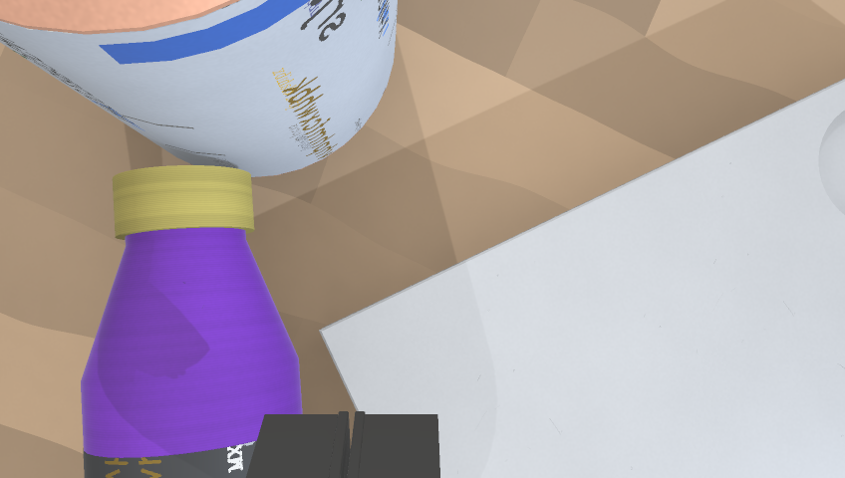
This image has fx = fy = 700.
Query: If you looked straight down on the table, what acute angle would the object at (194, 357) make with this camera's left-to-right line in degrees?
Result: 85°.
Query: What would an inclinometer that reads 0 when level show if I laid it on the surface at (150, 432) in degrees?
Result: 8°.
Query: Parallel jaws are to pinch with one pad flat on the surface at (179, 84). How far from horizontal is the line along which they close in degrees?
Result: 0°.
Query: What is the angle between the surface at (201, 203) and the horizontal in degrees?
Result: 28°.
